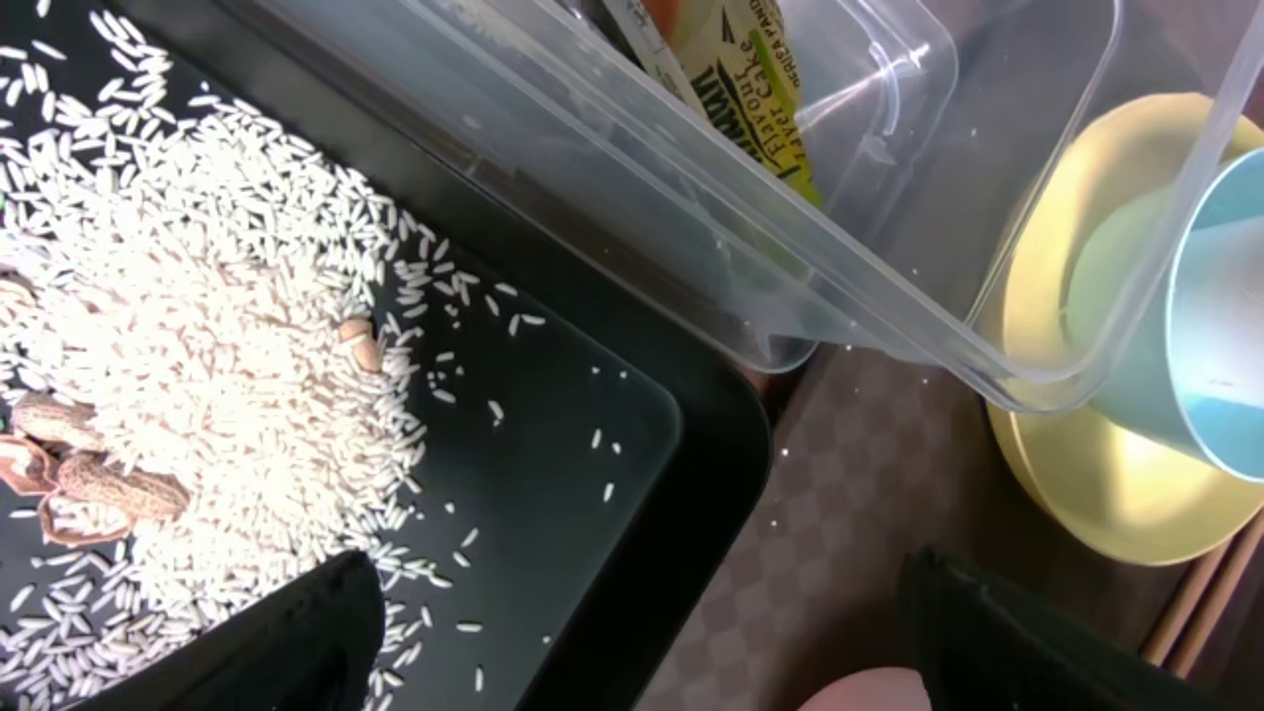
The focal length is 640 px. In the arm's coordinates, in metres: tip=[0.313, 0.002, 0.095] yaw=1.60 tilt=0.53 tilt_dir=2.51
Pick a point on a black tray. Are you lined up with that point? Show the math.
Black tray: pixel (682, 407)
Spot straight below the gripper: (516, 453)
Offset right in the picture ≈ 0.052 m
Offset up in the picture ≈ 0.012 m
Picture right, in the arm's axes = (cos(yaw), sin(yaw)) = (cos(1.60), sin(1.60)) = (-0.029, 1.000)
Picture up, in the arm's axes = (-sin(yaw), cos(yaw)) = (-1.000, -0.029)
Move = offset right × picture right + offset up × picture up = 0.052 × (-0.029, 1.000) + 0.012 × (-1.000, -0.029) = (-0.014, 0.052) m
Goal = tip + move = (0.313, 0.002) + (-0.014, 0.052) = (0.299, 0.054) m
Distance to move = √((-0.014)² + 0.052²) = 0.054 m
Lined up (within 0.02 m)? 0.054 ≥ 0.02, so no
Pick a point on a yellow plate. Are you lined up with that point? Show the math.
Yellow plate: pixel (1138, 500)
Spot straight below the gripper: (516, 453)
Offset right in the picture ≈ 0.259 m
Offset up in the picture ≈ -0.033 m
Picture right, in the arm's axes = (cos(yaw), sin(yaw)) = (cos(1.60), sin(1.60)) = (-0.029, 1.000)
Picture up, in the arm's axes = (-sin(yaw), cos(yaw)) = (-1.000, -0.029)
Move = offset right × picture right + offset up × picture up = 0.259 × (-0.029, 1.000) + (-0.033) × (-1.000, -0.029) = (0.025, 0.260) m
Goal = tip + move = (0.313, 0.002) + (0.025, 0.260) = (0.338, 0.262) m
Distance to move = √(0.025² + 0.260²) = 0.261 m
Lined up (within 0.02 m)? 0.261 ≥ 0.02, so no
